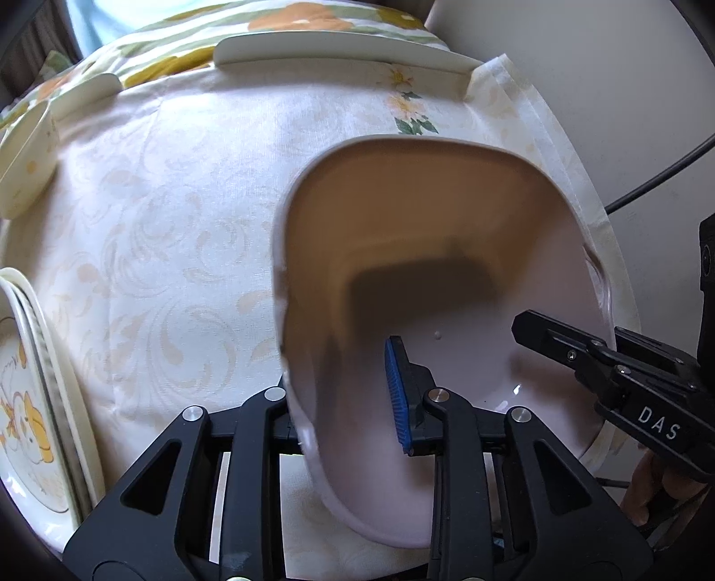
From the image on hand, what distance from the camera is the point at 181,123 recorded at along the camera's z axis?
16.6 cm

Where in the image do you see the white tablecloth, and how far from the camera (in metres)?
(179, 250), 0.139 metres

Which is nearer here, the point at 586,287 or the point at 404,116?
the point at 586,287

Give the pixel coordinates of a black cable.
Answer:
(662, 174)

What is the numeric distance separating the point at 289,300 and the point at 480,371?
4.91 inches

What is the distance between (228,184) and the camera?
0.524 ft

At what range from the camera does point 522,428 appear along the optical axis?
0.06 m

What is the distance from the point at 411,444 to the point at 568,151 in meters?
0.24

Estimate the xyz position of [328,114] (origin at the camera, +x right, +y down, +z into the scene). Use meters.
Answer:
(-0.025, -0.132, 0.199)

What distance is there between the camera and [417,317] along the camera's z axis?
0.15 m

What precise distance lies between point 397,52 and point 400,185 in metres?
0.21

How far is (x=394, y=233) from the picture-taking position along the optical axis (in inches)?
5.78

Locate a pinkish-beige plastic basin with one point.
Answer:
(447, 233)

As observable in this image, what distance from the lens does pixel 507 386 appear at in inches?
5.69

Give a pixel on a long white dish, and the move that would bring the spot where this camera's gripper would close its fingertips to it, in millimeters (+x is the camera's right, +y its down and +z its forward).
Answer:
[335,45], offset (-21, -257, 67)

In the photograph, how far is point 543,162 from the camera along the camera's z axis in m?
0.18

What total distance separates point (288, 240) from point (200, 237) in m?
0.09

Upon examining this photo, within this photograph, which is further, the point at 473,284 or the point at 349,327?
the point at 473,284

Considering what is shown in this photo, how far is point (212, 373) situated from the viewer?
0.12 meters

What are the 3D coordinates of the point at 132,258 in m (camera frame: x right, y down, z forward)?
(-0.141, -0.010, 0.129)

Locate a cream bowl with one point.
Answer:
(27,157)

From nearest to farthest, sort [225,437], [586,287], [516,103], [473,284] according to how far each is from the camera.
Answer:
[225,437], [586,287], [473,284], [516,103]
